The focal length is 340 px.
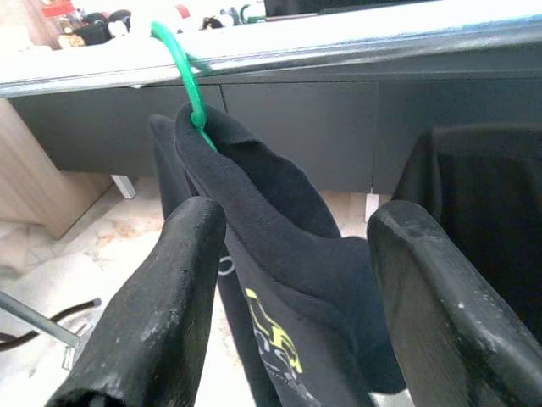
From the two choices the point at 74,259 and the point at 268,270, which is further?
the point at 74,259

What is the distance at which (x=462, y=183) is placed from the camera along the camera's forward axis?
268mm

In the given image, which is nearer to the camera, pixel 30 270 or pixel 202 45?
pixel 202 45

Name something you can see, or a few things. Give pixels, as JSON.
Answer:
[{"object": "black garment", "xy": [279, 212]}]

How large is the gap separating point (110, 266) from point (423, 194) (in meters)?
1.021

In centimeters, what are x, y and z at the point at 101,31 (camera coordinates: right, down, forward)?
(-51.6, -52.1, 102.6)

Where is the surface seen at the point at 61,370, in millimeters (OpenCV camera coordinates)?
(-528, 422, 847)

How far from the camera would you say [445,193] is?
0.281 metres

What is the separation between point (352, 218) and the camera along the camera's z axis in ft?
3.602

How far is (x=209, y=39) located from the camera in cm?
15.3

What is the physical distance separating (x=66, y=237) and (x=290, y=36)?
1.295 metres

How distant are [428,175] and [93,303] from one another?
38.05 inches

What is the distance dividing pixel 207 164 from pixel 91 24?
3.746ft

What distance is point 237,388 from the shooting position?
30.55 inches

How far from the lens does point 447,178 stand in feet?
0.905

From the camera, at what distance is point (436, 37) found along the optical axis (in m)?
0.138

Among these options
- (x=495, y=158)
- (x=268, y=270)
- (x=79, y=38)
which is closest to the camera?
(x=268, y=270)

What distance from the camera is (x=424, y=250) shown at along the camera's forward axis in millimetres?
71
